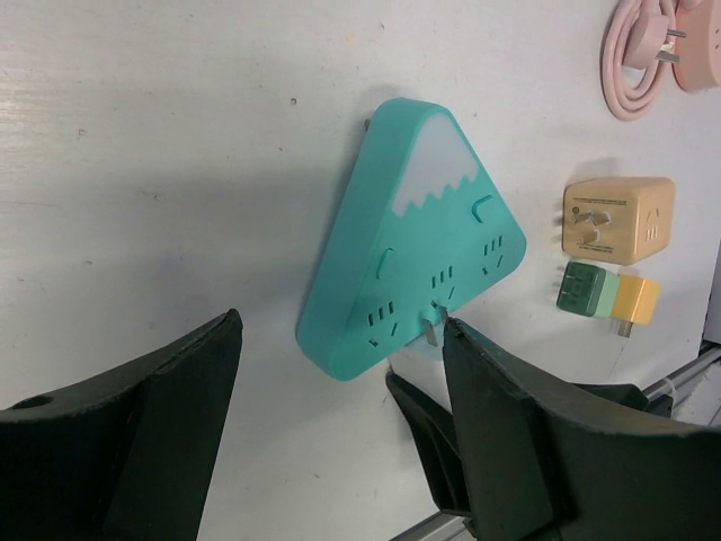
If the teal power strip located at (426, 233) tows the beige cube plug located at (616, 216) behind it, which way is the pair heading in the image, left or right? Answer: left
Which way does the beige cube plug located at (616, 216) slide in the picture if it's pulled away from the teal power strip located at (426, 233), left or right? Answer: right
If a tool sits on the left side of the pink rounded socket located at (700, 51) in the camera's view and pushes it sideways, will the pink rounded socket located at (700, 51) move away from the gripper? Answer: yes
Would the pink rounded socket located at (700, 51) take up less of the picture if it were relocated to the teal power strip located at (426, 233)'s position? Answer: no
